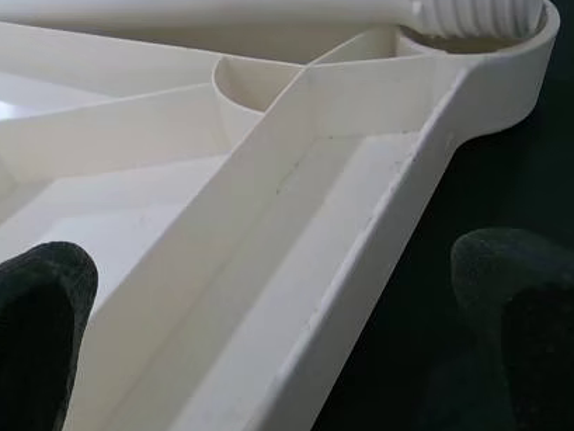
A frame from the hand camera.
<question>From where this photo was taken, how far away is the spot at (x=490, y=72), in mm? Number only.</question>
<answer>200</answer>
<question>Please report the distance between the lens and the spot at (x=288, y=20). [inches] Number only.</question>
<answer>8.9</answer>
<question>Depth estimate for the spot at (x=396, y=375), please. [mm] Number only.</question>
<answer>169</answer>
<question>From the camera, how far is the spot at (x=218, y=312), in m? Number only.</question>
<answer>0.179</answer>
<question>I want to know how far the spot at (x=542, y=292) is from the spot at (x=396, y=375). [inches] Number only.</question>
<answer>3.8</answer>
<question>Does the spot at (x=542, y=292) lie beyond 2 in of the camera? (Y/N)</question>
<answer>Y</answer>
